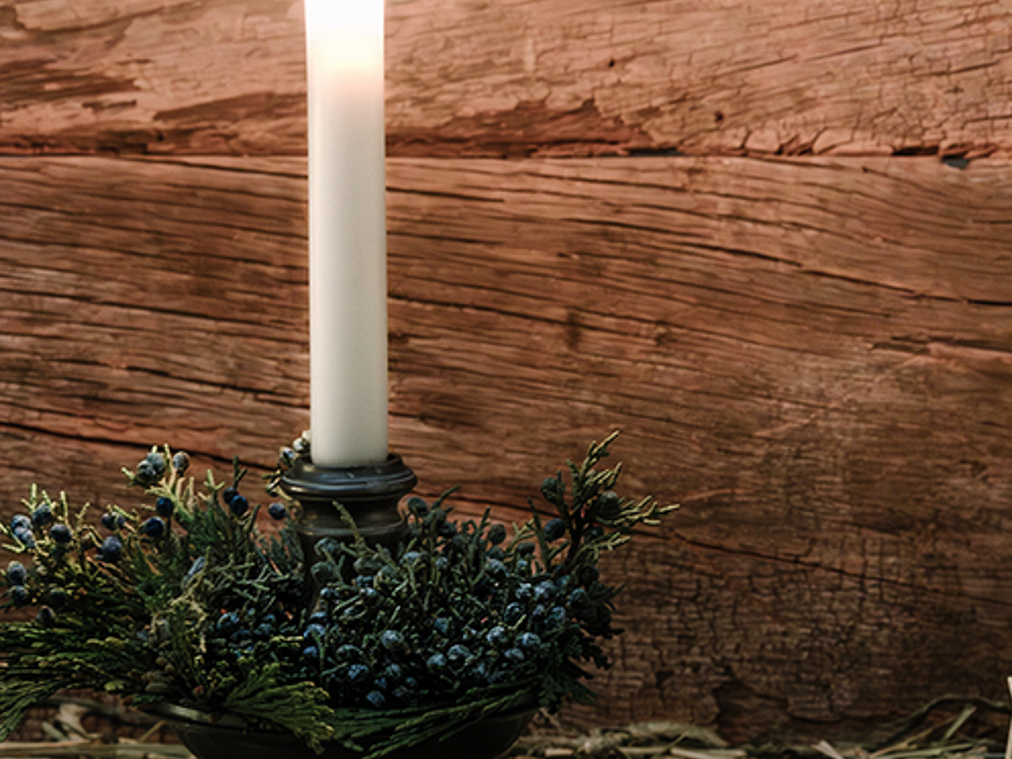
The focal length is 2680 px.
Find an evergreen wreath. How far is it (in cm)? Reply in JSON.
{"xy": [296, 609], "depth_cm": 77.2}
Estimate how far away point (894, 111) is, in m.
1.020
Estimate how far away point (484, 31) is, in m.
1.024
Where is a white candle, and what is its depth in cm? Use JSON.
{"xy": [347, 194], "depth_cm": 76.1}
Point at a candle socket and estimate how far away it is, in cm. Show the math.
Pixel: (345, 498)
Edges: (278, 488), (400, 507)
Apparent size = sqrt((400 - 278)^2 + (507 - 488)^2) = 123 px
Physical size: about 3.5 cm
Distance = focal length * physical size / apparent size = 2680 * 3.5 / 123 = 76.3 cm
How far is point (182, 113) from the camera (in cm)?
103.0
